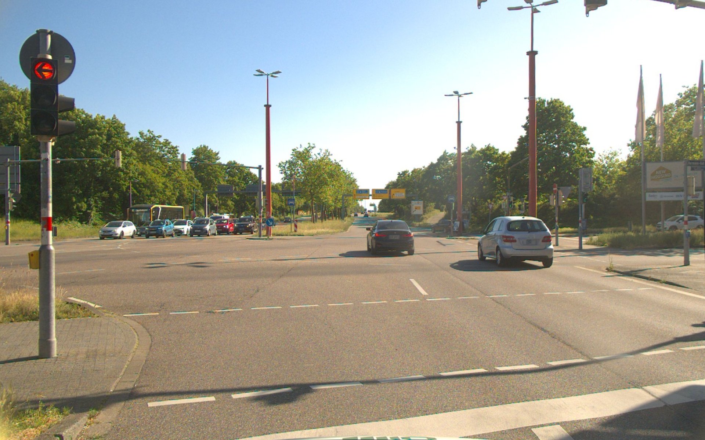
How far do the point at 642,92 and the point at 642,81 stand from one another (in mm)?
609

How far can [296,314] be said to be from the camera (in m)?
9.68

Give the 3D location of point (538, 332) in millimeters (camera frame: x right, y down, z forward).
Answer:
(2531, 1555, 8352)

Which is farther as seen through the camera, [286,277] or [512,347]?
[286,277]

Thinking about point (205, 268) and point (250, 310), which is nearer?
point (250, 310)

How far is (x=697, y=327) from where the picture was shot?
881cm

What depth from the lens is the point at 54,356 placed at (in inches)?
260

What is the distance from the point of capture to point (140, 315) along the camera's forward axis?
962 cm

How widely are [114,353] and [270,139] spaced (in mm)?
42023

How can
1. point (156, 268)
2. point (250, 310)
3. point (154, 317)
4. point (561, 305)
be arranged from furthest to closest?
point (156, 268) > point (561, 305) > point (250, 310) > point (154, 317)

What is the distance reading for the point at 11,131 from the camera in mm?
74435

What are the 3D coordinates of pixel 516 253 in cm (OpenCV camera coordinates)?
(501, 112, 1876)

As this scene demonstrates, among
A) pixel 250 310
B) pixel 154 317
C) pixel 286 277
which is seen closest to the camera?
pixel 154 317

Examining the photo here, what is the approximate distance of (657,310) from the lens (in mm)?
10422

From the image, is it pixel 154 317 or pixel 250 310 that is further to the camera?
pixel 250 310

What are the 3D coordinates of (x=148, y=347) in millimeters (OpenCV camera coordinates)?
(-2583, 1540, 7301)

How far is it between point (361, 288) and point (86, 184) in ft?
194

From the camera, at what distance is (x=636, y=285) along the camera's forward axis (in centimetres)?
1436

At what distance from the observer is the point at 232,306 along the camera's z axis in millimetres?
10509

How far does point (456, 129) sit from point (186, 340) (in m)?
49.6

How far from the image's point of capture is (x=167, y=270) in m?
17.4

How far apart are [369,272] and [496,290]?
4806mm

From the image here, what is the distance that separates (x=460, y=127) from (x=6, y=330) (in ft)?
163
